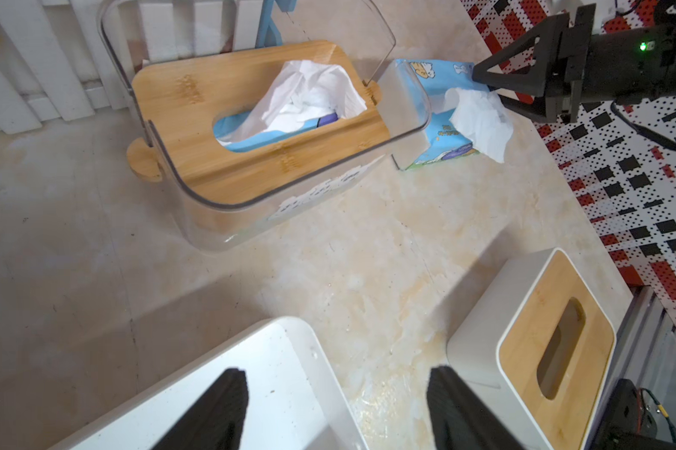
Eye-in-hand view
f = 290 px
Query: Is the wooden lid @ column 192, row 91 lost if only the right half of the frame is kept?
Result: yes
Query: If the wooden lid @ column 192, row 91 were knocked straight sideways toward the farther of the photo's left and right edges, which edge would it head for, right or left?
Result: right
